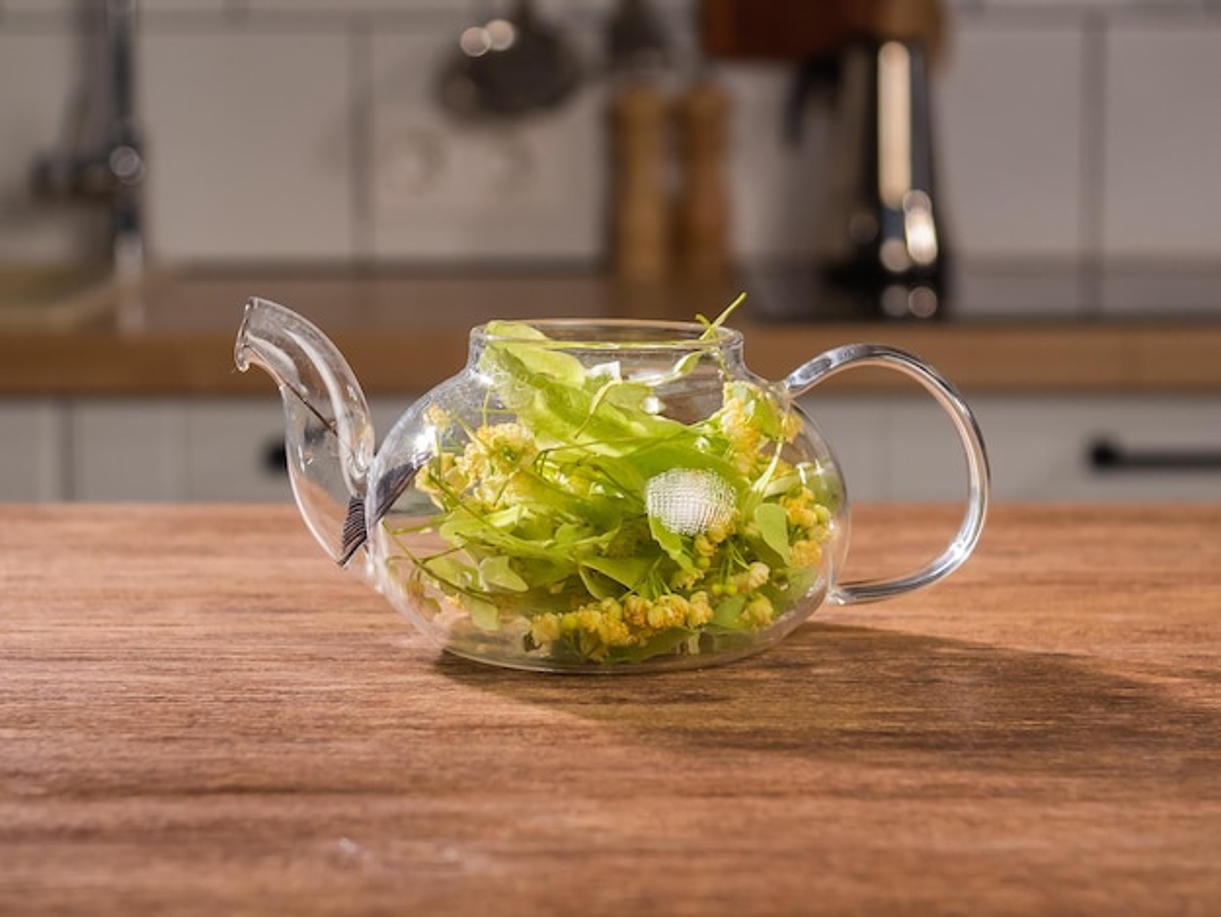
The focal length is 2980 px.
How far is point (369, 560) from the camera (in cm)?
94.0
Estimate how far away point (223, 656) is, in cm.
92.8
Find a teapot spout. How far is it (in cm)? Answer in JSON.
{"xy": [315, 420], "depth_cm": 94.6}
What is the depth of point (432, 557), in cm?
91.1
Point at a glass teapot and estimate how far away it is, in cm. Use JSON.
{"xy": [591, 492], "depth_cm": 89.4}
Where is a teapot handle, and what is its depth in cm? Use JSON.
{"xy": [964, 436], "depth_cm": 94.1}
